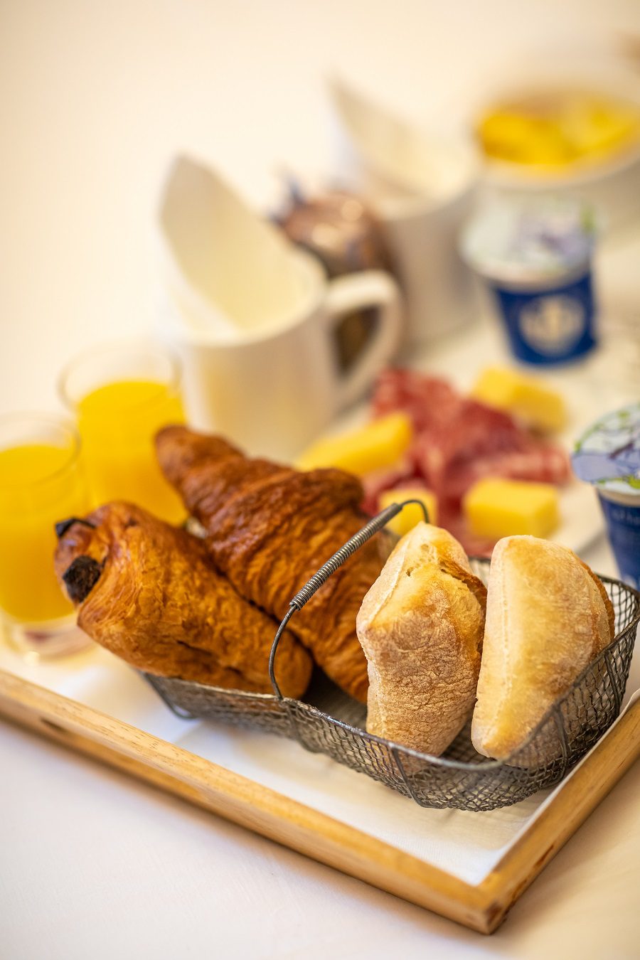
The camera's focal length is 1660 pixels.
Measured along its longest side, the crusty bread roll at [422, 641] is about 8.1 cm.
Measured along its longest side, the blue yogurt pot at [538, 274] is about 8.5 cm.
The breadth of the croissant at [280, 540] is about 6.5 cm.
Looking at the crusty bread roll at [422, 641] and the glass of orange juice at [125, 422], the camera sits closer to the crusty bread roll.
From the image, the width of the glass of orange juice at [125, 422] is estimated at 4.9 cm.
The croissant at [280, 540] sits 66.5 cm from the camera.
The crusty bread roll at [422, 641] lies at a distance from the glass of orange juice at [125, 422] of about 22.4 cm.
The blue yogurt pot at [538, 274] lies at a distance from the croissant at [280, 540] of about 23.3 cm.
